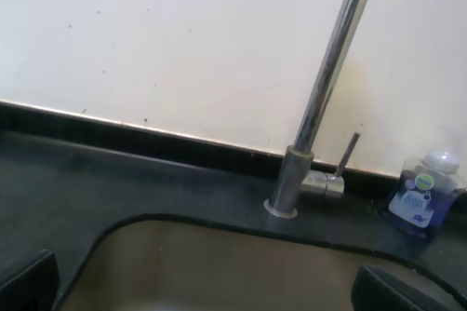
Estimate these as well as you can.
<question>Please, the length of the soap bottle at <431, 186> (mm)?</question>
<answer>131 millimetres, roughly.</answer>
